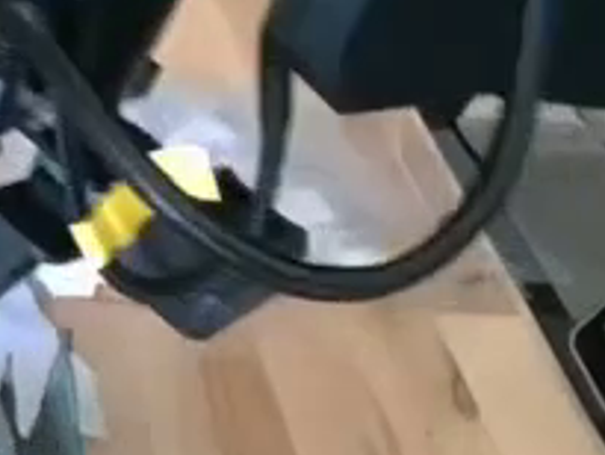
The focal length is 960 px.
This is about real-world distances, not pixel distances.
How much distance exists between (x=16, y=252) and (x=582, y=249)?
185.3 cm

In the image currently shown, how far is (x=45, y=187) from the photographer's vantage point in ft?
0.80

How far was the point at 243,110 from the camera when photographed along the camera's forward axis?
481mm

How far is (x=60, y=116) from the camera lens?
8.44 inches

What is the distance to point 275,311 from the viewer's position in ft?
1.28

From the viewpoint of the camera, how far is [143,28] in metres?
0.24

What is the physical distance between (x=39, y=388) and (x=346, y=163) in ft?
0.70

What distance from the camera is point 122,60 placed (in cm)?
23.9

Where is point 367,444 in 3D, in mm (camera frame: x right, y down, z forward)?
(23, 80, 359)

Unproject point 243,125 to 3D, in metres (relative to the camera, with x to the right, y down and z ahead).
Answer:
(-0.030, -0.048, 0.471)

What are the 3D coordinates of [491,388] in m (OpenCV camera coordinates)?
(0.075, 0.066, 0.406)

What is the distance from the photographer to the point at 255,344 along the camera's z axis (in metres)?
0.37

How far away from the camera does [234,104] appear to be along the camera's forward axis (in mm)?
482

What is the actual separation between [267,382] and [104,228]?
6.08 inches

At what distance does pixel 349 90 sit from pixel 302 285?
0.04 m

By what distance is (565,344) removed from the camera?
44.4 cm
